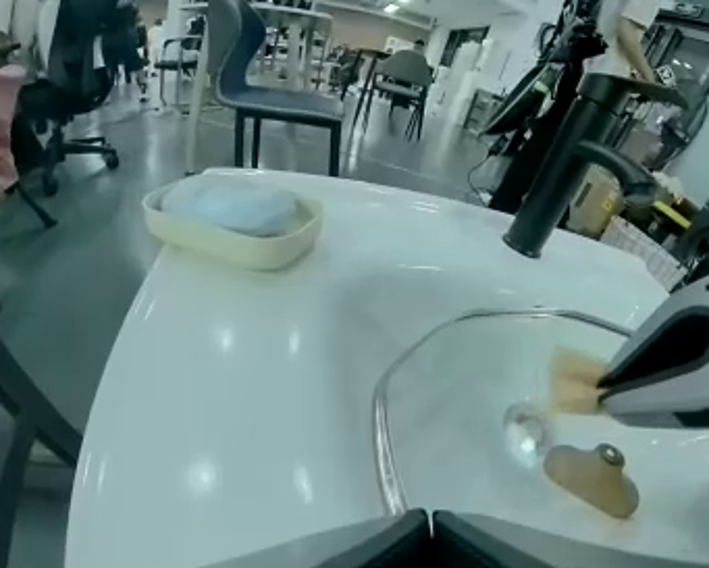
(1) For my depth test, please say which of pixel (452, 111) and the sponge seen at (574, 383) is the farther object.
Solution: pixel (452, 111)
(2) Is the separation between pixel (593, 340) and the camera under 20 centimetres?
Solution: no
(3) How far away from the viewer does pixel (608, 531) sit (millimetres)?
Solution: 110 millimetres
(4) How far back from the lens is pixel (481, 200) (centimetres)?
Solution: 198.7 centimetres
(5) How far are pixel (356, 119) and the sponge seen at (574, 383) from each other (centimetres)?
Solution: 325.6 centimetres
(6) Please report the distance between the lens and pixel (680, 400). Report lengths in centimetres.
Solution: 9.6 centimetres
